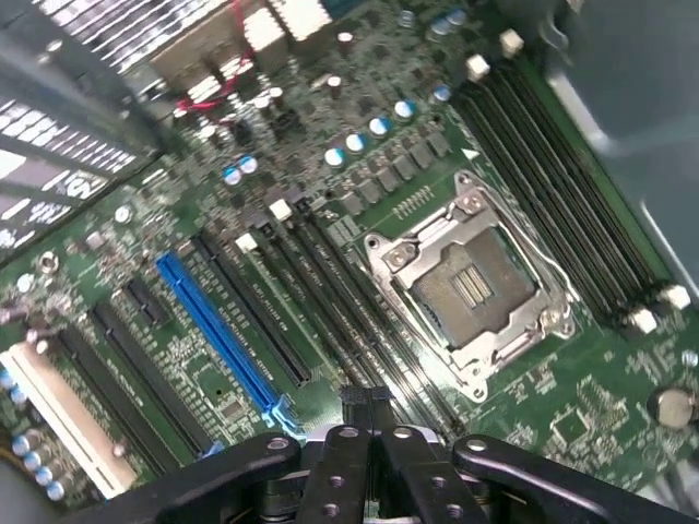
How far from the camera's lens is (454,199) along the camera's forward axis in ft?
0.71

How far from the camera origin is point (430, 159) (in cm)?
21.4

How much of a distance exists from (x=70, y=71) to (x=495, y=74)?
17.9 cm

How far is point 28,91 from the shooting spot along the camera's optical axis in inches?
4.80

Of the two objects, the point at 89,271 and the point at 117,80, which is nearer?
the point at 117,80

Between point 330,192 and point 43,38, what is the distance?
124 millimetres

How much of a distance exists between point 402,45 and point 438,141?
0.173 ft

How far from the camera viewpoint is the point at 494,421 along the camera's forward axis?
22.2cm

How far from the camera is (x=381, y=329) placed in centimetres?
21.5

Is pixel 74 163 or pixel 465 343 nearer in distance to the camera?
pixel 74 163

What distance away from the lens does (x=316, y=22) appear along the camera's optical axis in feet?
0.60

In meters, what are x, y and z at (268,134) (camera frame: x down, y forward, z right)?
(-0.065, 0.212, -0.040)

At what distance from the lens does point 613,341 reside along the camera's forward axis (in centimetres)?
22.3

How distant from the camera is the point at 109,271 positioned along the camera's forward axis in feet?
0.69

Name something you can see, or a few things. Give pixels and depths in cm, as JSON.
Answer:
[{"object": "socket", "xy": [469, 287], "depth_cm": 21.7}]

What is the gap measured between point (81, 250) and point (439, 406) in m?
0.20

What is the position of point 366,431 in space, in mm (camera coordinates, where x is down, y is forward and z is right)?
(43, 111, 5)
